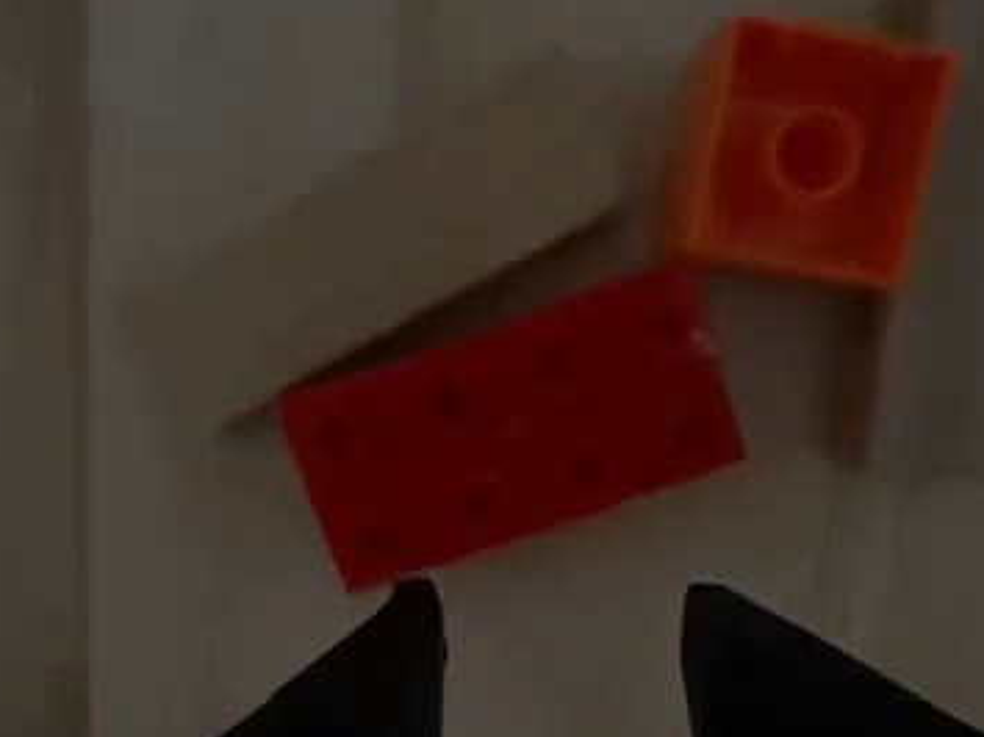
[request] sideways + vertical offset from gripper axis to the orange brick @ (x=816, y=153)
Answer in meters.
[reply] Move 0.034m right and 0.055m up.
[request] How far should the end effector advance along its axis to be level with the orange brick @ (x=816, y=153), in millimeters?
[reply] Approximately 35mm.
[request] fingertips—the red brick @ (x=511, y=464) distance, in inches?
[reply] Distance is 1.1in.
